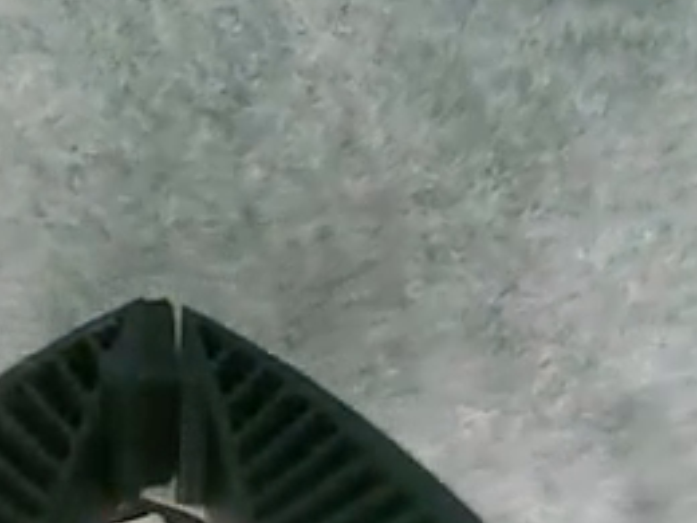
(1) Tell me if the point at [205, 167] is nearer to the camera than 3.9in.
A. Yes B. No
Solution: B
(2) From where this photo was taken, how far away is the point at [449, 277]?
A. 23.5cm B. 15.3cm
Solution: A
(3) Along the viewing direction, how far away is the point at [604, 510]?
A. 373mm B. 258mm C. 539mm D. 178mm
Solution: B
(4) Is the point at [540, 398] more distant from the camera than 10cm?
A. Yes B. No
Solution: A
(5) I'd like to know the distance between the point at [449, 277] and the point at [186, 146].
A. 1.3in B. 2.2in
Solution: B
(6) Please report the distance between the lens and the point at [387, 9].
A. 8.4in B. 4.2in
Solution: A
